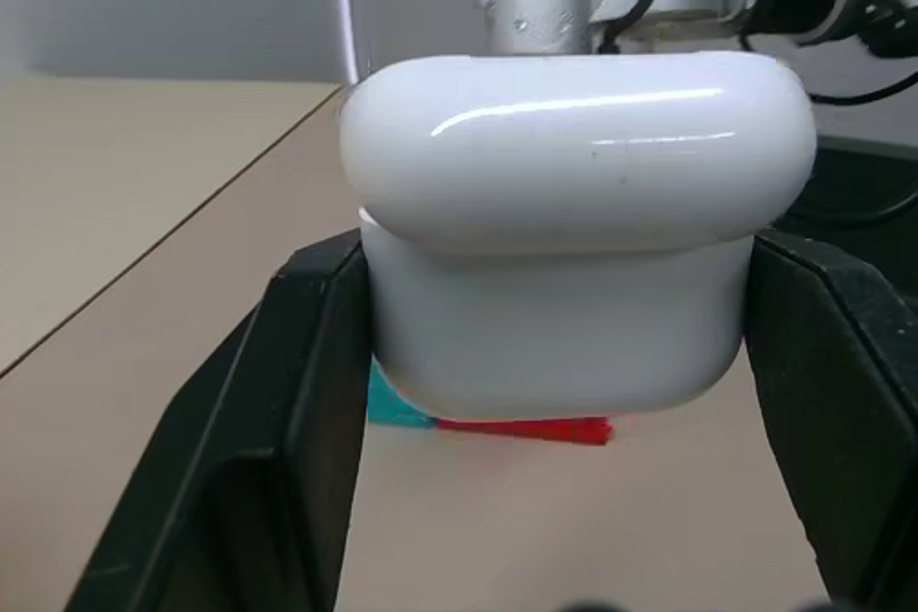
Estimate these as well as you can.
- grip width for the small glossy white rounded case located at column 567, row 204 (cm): 4.5
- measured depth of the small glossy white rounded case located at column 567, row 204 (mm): 75
